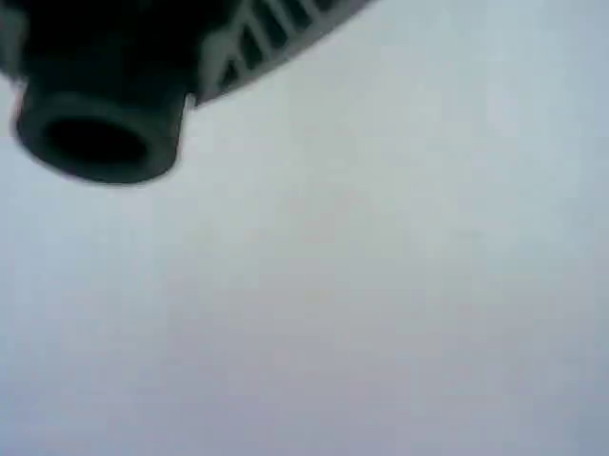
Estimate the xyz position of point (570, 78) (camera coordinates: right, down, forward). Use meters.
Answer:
(0.123, -0.065, 0.196)

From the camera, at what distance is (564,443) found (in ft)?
0.689

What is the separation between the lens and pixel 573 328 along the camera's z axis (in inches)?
8.08

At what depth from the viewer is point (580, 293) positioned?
0.203m

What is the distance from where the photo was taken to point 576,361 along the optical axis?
0.206 meters

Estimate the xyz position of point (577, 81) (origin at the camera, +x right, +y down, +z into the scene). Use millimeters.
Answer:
(126, -64, 196)

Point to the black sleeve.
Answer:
[100,132]

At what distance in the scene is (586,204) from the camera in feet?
0.650

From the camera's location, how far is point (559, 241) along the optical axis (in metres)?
0.202

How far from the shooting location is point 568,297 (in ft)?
0.670

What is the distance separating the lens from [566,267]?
0.203 metres
